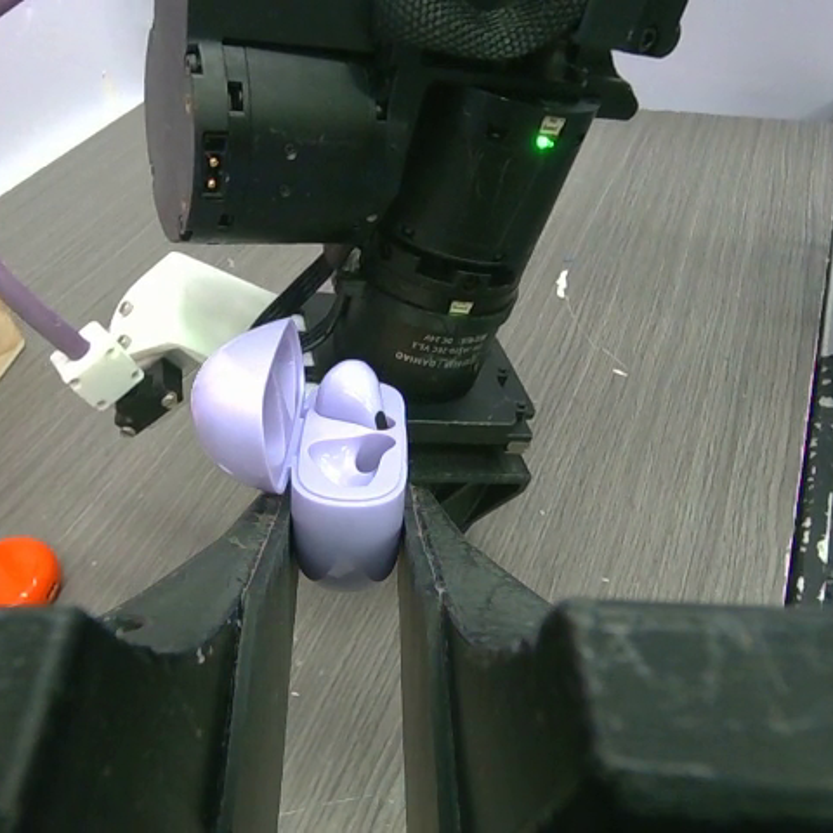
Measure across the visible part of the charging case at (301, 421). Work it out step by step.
Actual size ~ 4.8 cm
Edges: (234, 338), (398, 540)
Apparent size = sqrt((398 - 234)**2 + (540 - 338)**2) = 260 px
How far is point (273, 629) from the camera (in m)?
0.10
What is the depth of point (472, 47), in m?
0.15
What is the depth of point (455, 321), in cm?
21.1
